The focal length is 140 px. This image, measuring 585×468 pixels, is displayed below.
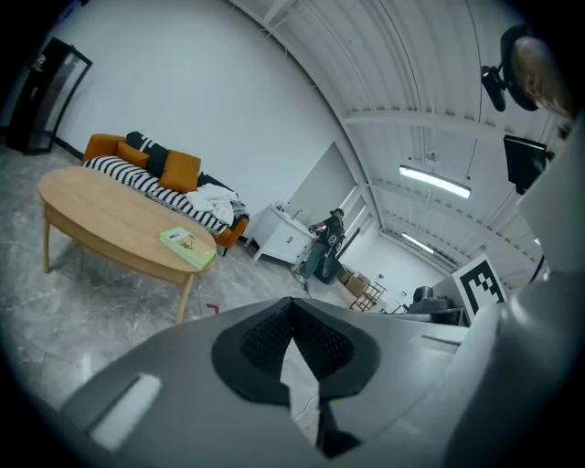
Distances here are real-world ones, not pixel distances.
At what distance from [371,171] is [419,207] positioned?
147.7 cm

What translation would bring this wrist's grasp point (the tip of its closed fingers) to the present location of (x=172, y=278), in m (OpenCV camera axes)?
(-0.513, 0.150, 0.350)

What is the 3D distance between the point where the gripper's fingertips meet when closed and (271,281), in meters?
1.739

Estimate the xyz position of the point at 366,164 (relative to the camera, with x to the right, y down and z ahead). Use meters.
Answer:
(1.656, -1.485, 2.715)

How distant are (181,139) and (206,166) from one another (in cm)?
44.8

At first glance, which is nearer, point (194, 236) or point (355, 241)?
point (194, 236)

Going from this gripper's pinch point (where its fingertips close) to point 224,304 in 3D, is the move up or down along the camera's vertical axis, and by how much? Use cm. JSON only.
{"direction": "down", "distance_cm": 52.2}

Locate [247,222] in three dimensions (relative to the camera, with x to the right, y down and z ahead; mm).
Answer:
(-468, -81, 1408)

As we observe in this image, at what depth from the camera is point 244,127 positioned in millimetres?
1479

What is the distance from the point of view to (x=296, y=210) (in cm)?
257.9

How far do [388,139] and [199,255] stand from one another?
9.564 ft

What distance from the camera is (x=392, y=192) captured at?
274.5cm

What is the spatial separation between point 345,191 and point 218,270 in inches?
121.28

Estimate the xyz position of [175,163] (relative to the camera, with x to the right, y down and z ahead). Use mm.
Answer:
(-1176, -683, 1080)

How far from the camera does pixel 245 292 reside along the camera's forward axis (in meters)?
1.218

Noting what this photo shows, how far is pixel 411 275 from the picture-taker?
12.285ft

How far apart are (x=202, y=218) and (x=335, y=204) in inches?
108.70

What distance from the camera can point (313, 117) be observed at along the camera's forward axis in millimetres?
1854

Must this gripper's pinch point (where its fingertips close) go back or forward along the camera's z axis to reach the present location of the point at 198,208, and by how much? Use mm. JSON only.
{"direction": "forward", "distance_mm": 1017}

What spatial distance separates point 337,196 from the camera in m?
3.077

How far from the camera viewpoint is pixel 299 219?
106.92 inches

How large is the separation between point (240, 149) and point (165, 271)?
5.555ft

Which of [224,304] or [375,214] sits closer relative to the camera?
[224,304]

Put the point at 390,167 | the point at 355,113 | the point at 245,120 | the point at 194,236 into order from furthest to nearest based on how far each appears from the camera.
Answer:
the point at 390,167
the point at 355,113
the point at 245,120
the point at 194,236

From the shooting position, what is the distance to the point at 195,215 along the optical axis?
1083 mm

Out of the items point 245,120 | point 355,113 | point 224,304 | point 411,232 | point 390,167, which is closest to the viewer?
point 224,304

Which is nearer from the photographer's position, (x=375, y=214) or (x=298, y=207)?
(x=298, y=207)
